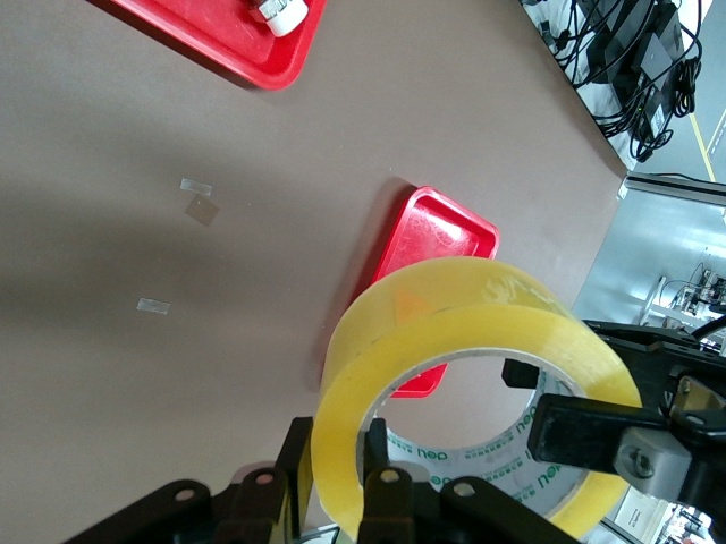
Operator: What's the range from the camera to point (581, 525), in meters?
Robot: 0.158 m
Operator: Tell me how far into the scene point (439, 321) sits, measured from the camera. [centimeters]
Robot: 12.6 cm
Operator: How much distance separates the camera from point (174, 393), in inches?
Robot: 20.3 in
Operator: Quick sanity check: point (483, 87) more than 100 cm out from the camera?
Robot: no
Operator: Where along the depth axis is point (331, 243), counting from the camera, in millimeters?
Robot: 595 mm
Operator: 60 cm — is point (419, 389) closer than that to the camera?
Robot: no
